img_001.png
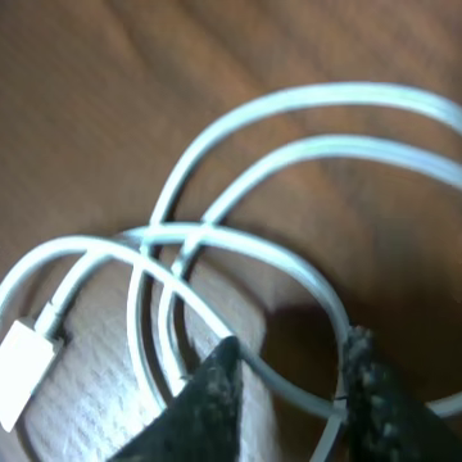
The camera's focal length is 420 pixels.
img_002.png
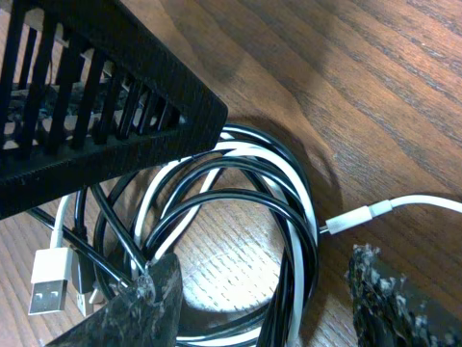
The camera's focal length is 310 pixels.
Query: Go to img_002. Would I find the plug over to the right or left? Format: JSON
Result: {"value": "left"}
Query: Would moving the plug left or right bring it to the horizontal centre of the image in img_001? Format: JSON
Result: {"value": "right"}
